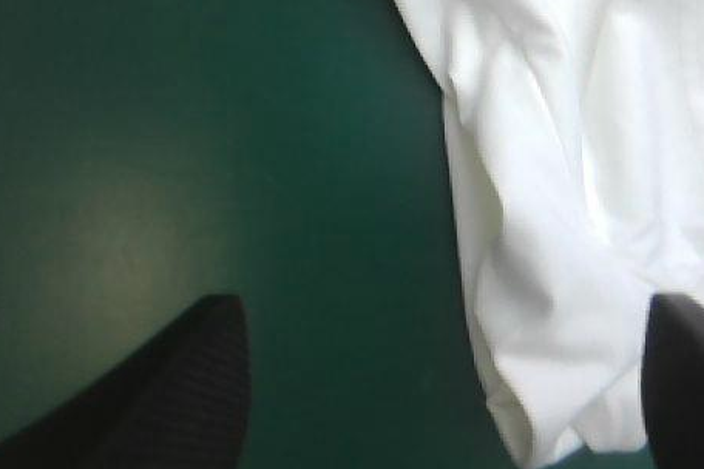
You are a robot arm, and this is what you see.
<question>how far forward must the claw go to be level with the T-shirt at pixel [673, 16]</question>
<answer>Approx. 0.18 m.</answer>
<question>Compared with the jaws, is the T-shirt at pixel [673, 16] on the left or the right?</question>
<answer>From what I can see, right.</answer>
